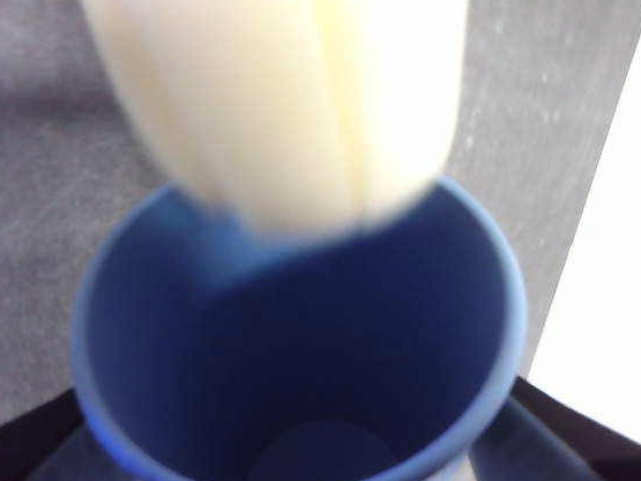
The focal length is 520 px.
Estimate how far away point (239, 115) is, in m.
0.096
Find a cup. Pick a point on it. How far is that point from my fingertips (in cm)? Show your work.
Where the fingertips would meet: pixel (306, 353), depth ≈ 13.4 cm
Cup: pixel (250, 369), depth ≈ 14.5 cm
Forward = object depth − fingertip depth = 14.5 − 13.4 = 1.1 cm
Right of the fingertips ≈ -1.6 cm
Down from the fingertips ≈ 0.7 cm
Total distance = √(forward² + right² + down²) = √(1.1² + (-1.6)² + 0.7²) = 2.1 cm
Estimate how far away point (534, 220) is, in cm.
52.4
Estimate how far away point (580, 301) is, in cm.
67.5
